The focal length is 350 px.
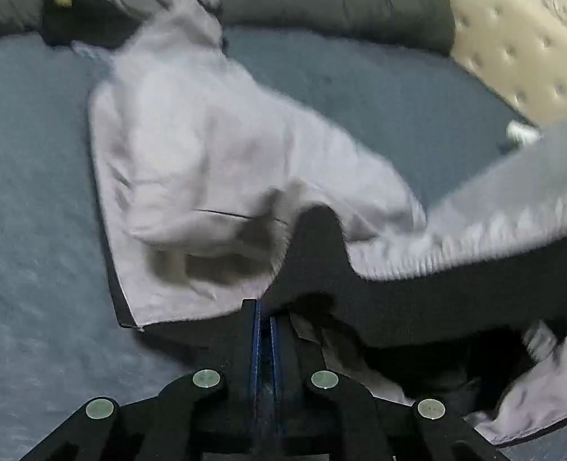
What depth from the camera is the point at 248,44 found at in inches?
24.77

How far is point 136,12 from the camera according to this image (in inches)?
19.68

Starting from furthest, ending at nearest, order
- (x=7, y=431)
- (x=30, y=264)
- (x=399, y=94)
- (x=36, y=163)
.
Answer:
(x=399, y=94)
(x=36, y=163)
(x=30, y=264)
(x=7, y=431)

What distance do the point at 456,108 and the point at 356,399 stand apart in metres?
0.791

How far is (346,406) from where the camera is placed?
6.6 cm

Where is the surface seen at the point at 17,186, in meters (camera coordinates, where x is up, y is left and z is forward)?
(0.041, 0.269, 0.268)

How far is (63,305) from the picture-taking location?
219 mm

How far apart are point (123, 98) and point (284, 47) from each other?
0.500 meters

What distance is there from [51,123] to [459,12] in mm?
1132

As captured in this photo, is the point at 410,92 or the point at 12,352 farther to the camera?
the point at 410,92

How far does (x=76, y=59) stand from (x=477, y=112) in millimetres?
870

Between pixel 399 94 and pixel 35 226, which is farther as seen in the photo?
pixel 399 94

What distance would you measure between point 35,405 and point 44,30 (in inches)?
25.05

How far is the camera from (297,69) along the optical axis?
1.942 ft

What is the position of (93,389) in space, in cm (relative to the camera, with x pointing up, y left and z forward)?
(-11.2, 12.8, 19.0)

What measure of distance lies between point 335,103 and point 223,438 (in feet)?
1.791

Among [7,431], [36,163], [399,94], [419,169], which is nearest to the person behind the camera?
[7,431]

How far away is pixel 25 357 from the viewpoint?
7.12 inches

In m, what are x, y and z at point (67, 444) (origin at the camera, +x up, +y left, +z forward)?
(-0.044, 0.042, 0.048)

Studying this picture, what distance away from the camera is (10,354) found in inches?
6.98

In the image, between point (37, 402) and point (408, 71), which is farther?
point (408, 71)

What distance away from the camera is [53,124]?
0.337 meters

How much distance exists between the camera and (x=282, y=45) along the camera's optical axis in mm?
670
